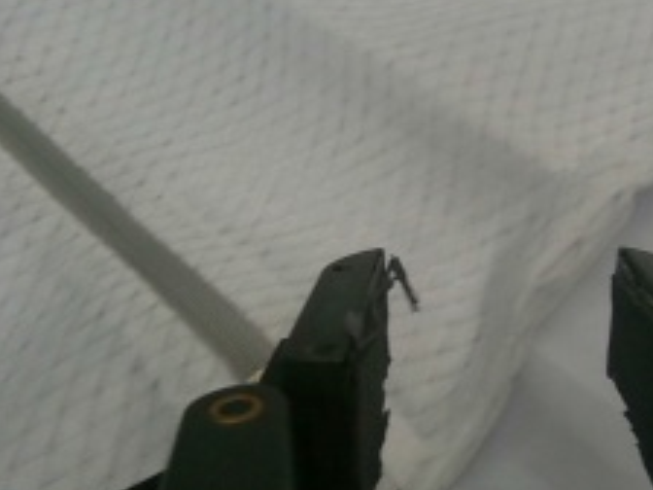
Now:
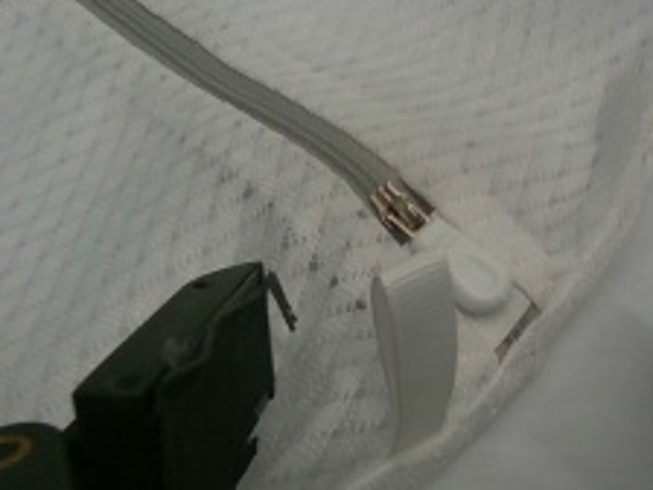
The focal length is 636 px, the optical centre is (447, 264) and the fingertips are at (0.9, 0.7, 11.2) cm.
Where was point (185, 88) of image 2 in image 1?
[94, 248]
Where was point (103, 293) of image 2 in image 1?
out of view
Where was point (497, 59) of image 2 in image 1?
[395, 225]
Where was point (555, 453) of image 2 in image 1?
out of view
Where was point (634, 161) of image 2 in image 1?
[503, 352]
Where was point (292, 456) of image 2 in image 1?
out of view
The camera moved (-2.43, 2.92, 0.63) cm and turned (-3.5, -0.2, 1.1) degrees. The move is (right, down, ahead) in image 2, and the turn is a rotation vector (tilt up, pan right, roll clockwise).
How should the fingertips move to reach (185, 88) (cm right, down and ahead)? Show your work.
In image 1: (94, 248)
Lens distortion: small
Corrected for the turn = (94, 248) rotated by (3.5, 0.2, -1.1) degrees = (95, 216)
Parallax in y = 216 - 88 = 128 px
Pixels from centre = 216 - 264 = -48 px
Depth = (focal length * move down - pixels from centre * move ahead) / parallax = (636 * 2.92 - (-48) * 0.63) / 128 = (1857.12 - (-30.24)) / 128 = 1887.36 / 128 = 14.7 cm
Right of the camera = (x - centre x) * depth / focal length = (185 - 447) * 14.7 / 636 = -6.1 cm
Down from the camera = (y - centre y) * depth / focal length = (88 - 264) * 14.7 / 636 = -4.1 cm
From the fingertips = (right, down, depth) - fingertips = (-6.1, -4.1, 14.7) - (0.9, 0.7, 11.2) = (-7.0, -4.8, 3.5) cm
Would closing now pinch that exact spot? no
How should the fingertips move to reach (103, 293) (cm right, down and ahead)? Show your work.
In image 1: out of view, so can't triangulate
Depth ~ 12.4 cm
Right of the camera = (x - centre x) * depth / focal length = (103 - 447) * 12.4 / 636 = -6.7 cm
Down from the camera = (y - centre y) * depth / focal length = (293 - 264) * 12.4 / 636 = 0.6 cm
From the fingertips = (right, down, depth) - fingertips = (-6.7, 0.6, 12.4) - (0.9, 0.7, 11.2) = (-7.6, -0.1, 1.2) cm
Would closing now pinch that exact spot? no
